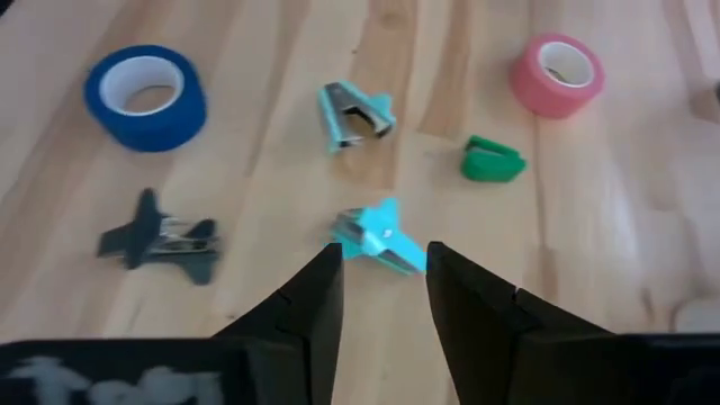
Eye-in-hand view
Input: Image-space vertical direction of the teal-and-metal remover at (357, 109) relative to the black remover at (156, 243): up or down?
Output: Up.
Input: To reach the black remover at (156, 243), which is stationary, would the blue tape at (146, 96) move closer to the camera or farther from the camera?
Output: Closer.
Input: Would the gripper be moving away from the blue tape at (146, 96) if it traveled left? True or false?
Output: False.
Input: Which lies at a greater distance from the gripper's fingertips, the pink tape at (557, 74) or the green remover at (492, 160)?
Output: The pink tape.
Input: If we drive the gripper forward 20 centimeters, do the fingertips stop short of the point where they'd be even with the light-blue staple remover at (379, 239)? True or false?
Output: False.
